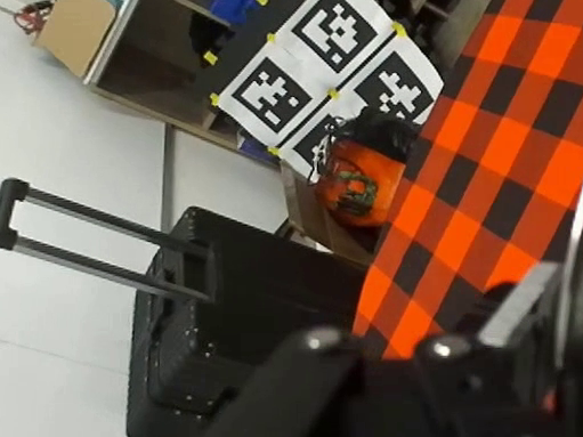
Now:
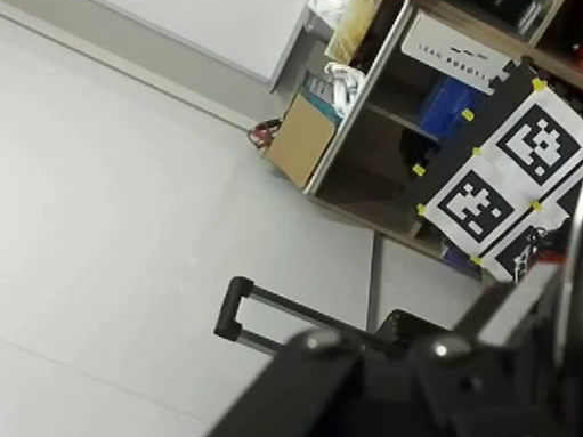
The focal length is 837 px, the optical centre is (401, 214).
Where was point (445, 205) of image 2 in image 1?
[240, 95]
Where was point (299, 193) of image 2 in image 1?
[78, 83]
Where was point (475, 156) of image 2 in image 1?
[269, 43]
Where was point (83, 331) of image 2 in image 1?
out of view
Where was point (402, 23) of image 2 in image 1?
out of view
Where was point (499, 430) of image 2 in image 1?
on the gripper
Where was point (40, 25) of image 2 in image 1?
out of view
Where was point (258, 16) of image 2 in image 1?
out of view
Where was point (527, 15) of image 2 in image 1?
out of view
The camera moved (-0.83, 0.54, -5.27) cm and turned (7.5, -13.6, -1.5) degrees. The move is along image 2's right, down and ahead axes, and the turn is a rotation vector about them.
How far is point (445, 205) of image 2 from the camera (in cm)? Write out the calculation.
In image 1: (240, 95)
Lens distortion: small
With the camera's turn undone = (240, 95) rotated by (-7.5, 13.6, 1.5) degrees = (443, 205)
Shift in x = 443 - 445 = -2 px, too small to triangulate
Estimated depth ≈ 164.2 cm
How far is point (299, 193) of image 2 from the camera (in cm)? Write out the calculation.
In image 1: (78, 83)
Lens distortion: small
With the camera's turn undone = (78, 83) rotated by (-7.5, 13.6, 1.5) degrees = (295, 193)
Shift in x = 295 - 299 = -4 px, too small to triangulate
Estimated depth ≈ 365.0 cm
